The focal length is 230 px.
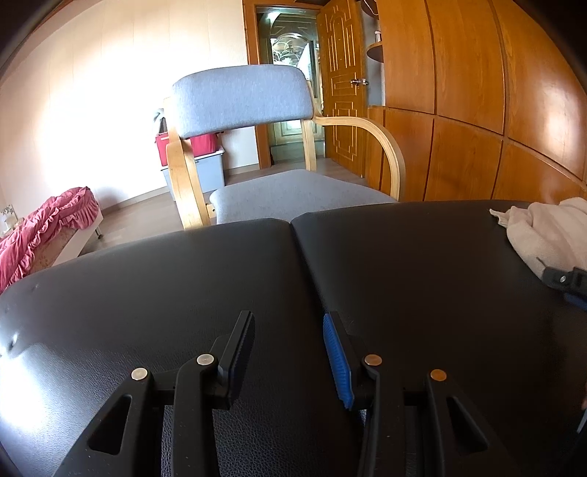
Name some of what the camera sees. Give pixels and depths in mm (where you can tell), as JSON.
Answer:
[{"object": "garment", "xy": [546, 235]}, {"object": "pink bedspread", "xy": [40, 228]}, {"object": "grey-cushioned wooden armchair", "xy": [256, 147], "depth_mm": 2313}]

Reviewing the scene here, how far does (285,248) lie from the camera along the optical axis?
0.959ft

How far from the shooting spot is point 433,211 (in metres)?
0.33

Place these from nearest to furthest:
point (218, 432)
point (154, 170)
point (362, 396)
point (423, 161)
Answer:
point (362, 396), point (218, 432), point (423, 161), point (154, 170)

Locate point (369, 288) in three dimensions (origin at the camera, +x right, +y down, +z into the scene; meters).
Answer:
(0.087, 0.031, 0.222)

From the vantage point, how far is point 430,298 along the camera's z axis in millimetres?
197

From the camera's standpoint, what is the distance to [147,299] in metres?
0.23

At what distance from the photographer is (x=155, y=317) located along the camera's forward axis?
8.31 inches

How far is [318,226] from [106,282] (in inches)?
12.99

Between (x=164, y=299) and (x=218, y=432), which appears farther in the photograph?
(x=164, y=299)

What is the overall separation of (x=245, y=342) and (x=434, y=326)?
17.5cm

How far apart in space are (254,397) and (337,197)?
0.53 meters

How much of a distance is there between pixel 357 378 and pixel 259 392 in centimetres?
10.6

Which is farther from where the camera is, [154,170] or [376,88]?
[154,170]

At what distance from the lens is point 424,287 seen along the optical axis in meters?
0.21

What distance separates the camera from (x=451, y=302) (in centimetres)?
18.7

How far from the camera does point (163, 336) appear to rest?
0.19m

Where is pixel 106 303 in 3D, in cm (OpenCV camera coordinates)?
(-23.7, 5.9, 22.6)
